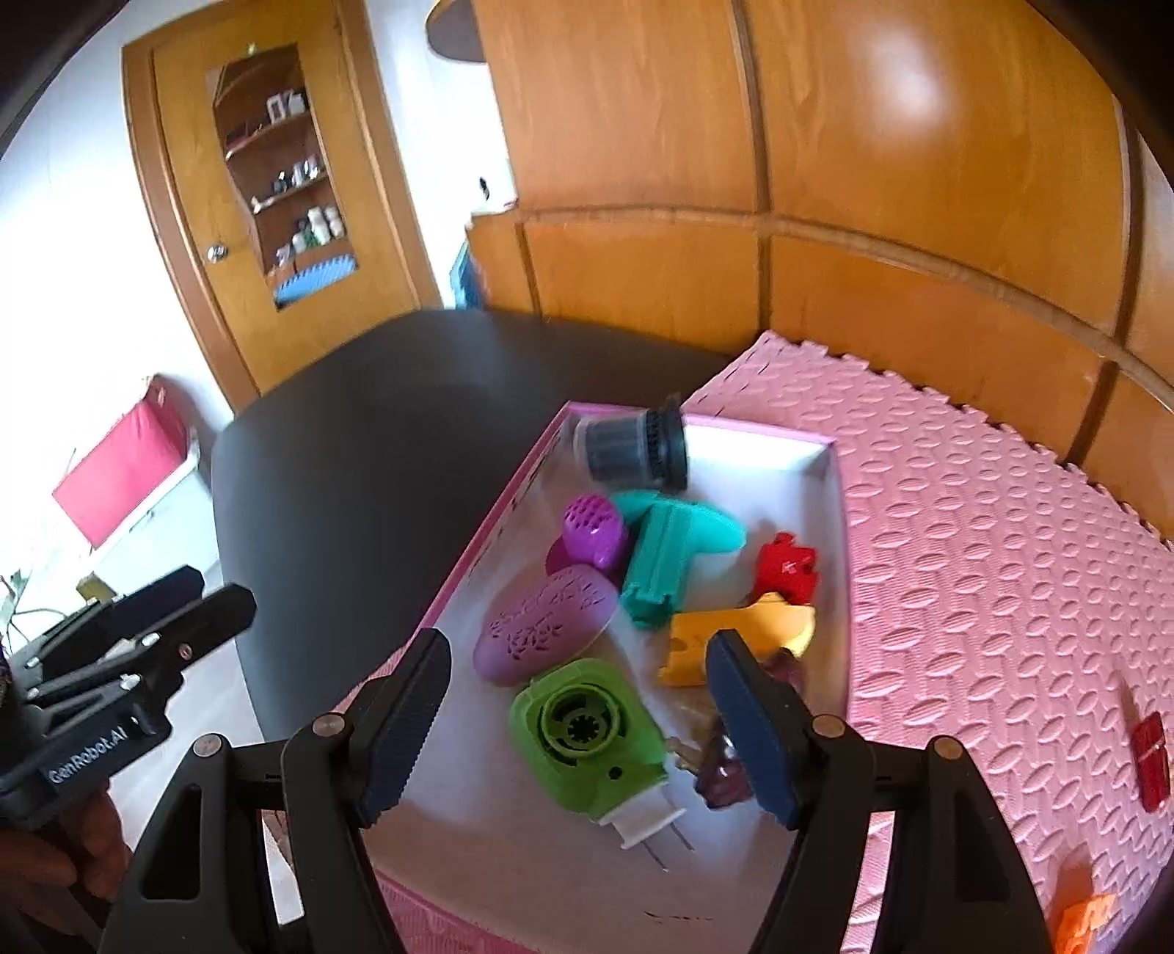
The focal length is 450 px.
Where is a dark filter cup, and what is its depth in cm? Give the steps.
Location: (630, 452)
Edges: (579, 454), (687, 446)
Apparent size = √((687 − 579)² + (454 − 446)²) = 108 px
Actual size ≈ 6.4 cm
Distance = focal length × actual size / apparent size = 450 × 6.4 / 108 = 26.7 cm
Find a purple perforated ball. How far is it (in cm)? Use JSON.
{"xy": [591, 523], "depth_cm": 21.5}
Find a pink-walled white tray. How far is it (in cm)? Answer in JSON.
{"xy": [833, 470], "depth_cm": 23.7}
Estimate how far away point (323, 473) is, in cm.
43.0
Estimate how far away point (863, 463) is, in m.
0.274
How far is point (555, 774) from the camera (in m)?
0.140
